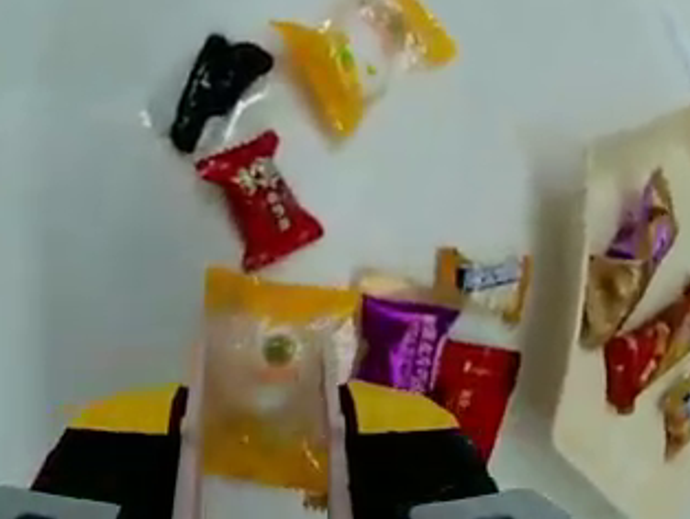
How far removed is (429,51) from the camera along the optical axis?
18.3cm

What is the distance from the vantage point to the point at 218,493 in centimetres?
15.1

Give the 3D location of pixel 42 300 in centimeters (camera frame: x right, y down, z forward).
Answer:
(-10.8, 2.0, 14.5)

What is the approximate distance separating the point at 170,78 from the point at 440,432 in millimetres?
157

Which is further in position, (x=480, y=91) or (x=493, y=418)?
(x=480, y=91)

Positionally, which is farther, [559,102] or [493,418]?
[559,102]

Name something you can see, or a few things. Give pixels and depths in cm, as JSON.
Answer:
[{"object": "small red packet", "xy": [262, 199], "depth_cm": 15.6}, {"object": "purple packet", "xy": [381, 339], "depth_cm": 15.8}, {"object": "black packet", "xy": [212, 82], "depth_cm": 16.0}, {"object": "yellow-ended packet", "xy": [365, 45], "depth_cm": 16.4}]

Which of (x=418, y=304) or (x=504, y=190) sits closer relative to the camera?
(x=418, y=304)

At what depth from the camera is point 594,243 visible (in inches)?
7.55

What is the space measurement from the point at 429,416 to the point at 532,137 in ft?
0.492

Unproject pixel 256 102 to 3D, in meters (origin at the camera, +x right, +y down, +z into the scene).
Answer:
(-0.034, -0.061, 0.170)

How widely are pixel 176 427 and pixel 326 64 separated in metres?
0.132

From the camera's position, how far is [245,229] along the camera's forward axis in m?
0.159

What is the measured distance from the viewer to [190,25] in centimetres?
16.8

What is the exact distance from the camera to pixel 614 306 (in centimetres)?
17.1

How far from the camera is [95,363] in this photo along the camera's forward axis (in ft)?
0.482

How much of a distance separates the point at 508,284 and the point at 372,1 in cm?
12.6

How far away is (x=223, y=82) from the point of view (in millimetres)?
161
